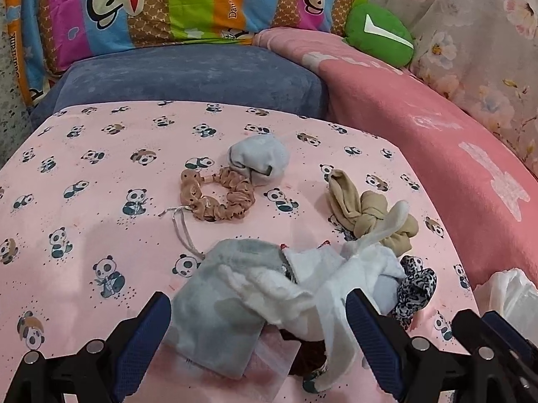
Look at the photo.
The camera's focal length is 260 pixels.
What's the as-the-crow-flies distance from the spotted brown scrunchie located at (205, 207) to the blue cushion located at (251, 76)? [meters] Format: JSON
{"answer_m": 0.485}
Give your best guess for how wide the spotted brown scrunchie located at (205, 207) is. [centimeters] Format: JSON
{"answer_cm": 6.8}
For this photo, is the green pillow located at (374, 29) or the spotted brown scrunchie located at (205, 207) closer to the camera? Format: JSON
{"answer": "spotted brown scrunchie"}
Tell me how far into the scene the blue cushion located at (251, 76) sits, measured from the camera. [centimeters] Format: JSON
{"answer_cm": 55.8}
